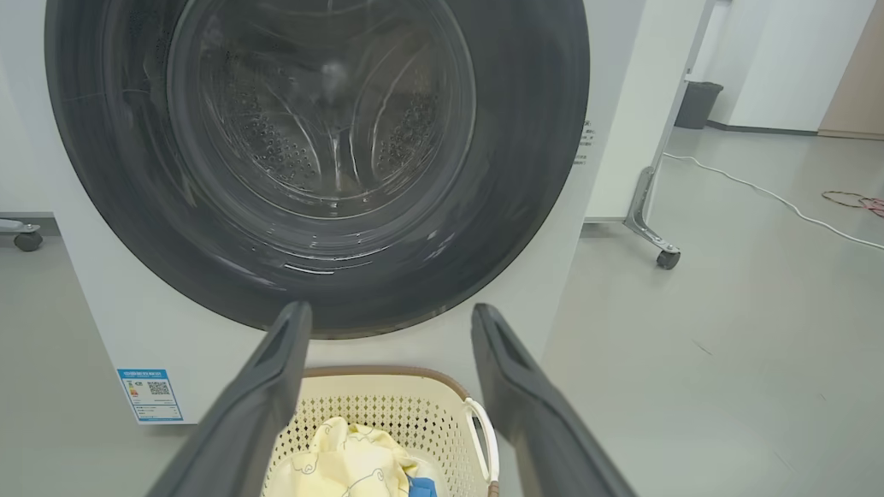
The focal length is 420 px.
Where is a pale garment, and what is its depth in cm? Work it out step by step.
Position in the image: (356, 467)
Endpoints: (294, 480), (407, 480)
Apparent span = 407 - 294 = 113 px
Real span ≈ 13.7 cm
Depth = focal length · real span / apparent span = 420 · 13.7 / 113 = 50.9 cm
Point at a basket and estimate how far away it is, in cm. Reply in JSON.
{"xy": [402, 399], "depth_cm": 58.2}
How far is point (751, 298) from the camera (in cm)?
101.1
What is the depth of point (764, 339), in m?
0.878
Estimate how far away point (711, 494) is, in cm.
57.3
